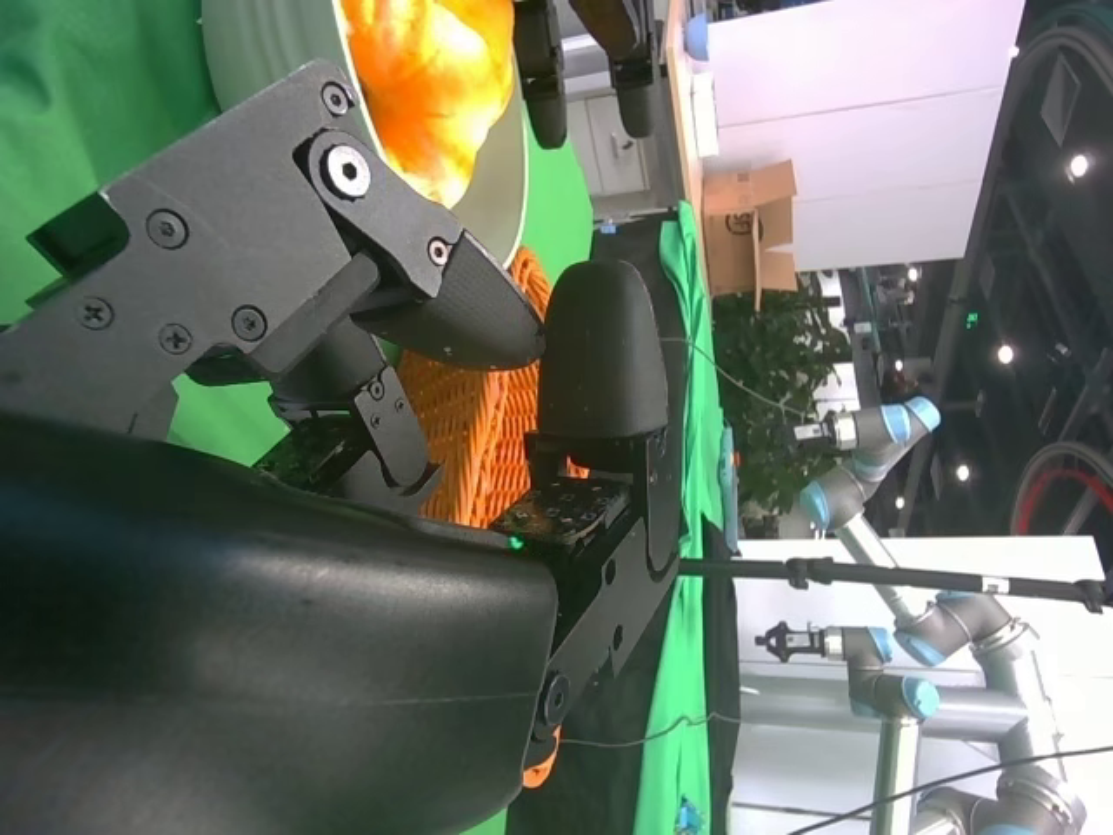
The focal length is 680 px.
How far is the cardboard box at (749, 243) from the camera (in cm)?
254.3
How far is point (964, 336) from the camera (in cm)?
570.1
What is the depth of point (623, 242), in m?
1.390
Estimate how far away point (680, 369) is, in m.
1.199
